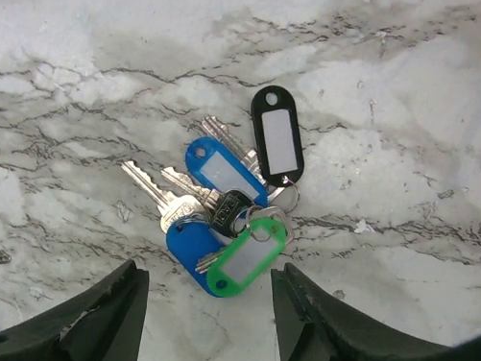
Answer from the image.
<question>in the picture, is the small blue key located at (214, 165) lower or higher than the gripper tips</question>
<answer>higher</answer>
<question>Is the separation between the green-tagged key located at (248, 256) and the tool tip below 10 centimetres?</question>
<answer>yes</answer>
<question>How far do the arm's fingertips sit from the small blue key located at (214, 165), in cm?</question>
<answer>6</answer>
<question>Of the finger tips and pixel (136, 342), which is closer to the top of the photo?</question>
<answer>the finger tips</answer>
